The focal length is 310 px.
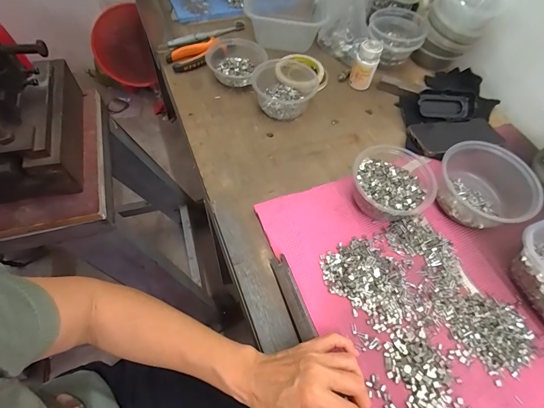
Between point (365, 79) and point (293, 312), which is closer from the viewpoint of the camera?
point (293, 312)

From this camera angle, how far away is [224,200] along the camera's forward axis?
478mm

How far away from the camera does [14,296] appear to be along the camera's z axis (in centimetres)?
26.2

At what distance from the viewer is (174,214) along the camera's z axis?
110.9 centimetres

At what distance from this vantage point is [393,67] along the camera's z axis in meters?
0.655

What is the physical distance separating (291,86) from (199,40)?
229mm

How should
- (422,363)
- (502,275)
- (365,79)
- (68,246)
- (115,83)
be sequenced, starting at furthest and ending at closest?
(115,83) → (365,79) → (68,246) → (502,275) → (422,363)

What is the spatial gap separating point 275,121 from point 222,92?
121 mm

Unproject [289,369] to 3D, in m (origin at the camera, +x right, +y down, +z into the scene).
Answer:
(0.018, 0.169, 0.317)

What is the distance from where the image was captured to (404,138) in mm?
570

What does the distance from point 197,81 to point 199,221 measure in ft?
2.253

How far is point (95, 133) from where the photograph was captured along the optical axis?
56.7 cm

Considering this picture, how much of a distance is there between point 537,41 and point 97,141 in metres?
0.825

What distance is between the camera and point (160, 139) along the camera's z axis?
1.438 meters

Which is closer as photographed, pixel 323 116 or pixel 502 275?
pixel 502 275

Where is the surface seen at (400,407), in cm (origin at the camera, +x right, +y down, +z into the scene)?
(14.1, 22.5, 34.1)

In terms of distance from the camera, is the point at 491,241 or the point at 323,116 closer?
the point at 491,241

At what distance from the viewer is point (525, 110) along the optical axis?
616 mm

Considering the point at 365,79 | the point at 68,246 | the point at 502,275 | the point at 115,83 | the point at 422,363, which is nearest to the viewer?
the point at 422,363

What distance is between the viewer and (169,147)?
4.546 ft

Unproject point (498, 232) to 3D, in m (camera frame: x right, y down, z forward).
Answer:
(0.336, 0.043, 0.459)

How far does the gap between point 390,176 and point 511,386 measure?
0.288 meters

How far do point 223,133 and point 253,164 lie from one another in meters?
0.087
